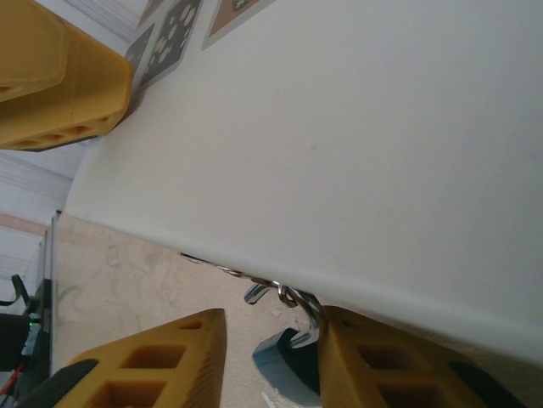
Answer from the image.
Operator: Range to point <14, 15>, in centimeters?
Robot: Roughly 7.5cm from the viewpoint.
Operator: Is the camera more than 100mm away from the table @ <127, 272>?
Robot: yes
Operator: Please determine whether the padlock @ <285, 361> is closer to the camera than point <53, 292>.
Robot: yes
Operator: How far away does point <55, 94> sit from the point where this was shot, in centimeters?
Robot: Somewhere near 10.5cm.
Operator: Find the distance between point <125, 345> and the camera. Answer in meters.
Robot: Close to 0.070m.
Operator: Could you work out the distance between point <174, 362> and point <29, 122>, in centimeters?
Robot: 9.1cm
